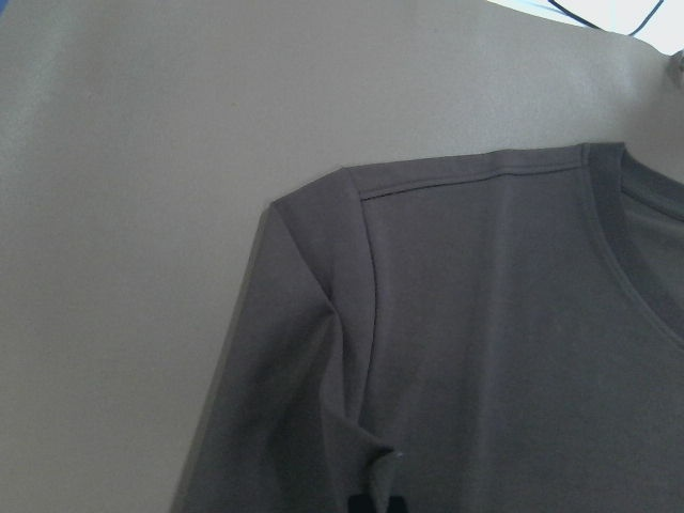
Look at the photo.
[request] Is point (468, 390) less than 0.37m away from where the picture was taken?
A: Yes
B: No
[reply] A
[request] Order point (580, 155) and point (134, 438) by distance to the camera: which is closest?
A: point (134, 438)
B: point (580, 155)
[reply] A
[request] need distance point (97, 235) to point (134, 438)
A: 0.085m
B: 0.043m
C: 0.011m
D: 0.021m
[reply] A
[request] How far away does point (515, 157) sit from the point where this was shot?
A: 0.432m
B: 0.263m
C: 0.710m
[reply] B
